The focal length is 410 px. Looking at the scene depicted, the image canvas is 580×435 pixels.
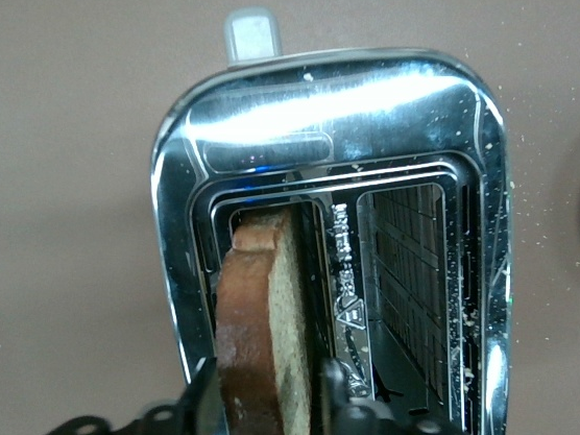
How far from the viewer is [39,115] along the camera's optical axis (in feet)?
1.027

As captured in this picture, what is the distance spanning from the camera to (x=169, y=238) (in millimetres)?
160

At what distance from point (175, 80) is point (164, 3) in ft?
0.180

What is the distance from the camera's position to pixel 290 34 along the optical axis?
0.315 meters

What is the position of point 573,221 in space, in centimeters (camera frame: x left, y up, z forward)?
(-26.2, -0.4, 36.7)

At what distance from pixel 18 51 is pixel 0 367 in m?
0.265

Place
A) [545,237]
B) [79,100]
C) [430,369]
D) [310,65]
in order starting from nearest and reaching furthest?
[310,65]
[430,369]
[79,100]
[545,237]

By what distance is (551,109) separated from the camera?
0.344 meters

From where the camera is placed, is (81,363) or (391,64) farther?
(81,363)

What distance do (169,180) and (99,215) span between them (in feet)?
0.689

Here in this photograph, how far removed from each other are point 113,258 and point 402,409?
25.4 cm

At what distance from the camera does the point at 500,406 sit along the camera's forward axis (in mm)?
189

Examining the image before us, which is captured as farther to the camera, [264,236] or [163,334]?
[163,334]

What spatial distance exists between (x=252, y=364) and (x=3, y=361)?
0.341 m

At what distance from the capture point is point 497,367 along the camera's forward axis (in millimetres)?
183

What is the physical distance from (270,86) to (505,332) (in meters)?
0.149

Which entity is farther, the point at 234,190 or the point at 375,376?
the point at 375,376

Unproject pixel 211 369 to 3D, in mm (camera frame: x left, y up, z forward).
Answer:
(28, -54, 141)

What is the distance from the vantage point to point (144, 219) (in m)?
0.336

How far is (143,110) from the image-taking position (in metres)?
0.318

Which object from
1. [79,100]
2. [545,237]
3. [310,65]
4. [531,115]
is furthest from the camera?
[545,237]

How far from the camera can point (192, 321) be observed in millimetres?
168

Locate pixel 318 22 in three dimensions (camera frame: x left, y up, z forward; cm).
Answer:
(-2.2, 15.1, 31.5)
